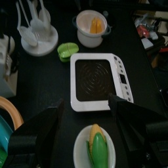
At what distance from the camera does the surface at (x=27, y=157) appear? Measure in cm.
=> 6.8 cm
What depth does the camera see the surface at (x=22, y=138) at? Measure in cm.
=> 7.0 cm
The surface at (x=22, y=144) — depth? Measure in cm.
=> 6.8 cm
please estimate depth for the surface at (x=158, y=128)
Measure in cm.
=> 7.3 cm
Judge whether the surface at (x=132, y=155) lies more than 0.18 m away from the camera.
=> no
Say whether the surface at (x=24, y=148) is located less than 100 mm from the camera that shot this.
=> yes
